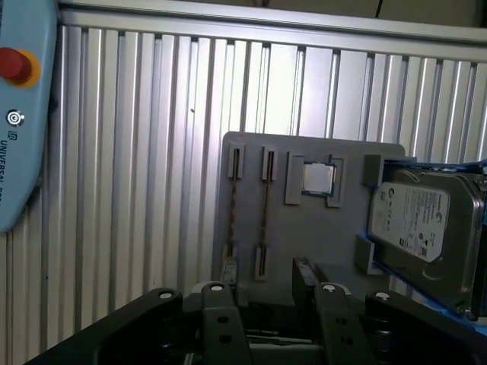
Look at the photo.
* **camera depth of the square processor chip:** 33.0 cm.
* **foreground pick, the hard drive vs the ram:** The hard drive.
* **the gray tray depth value:** 34.3 cm.
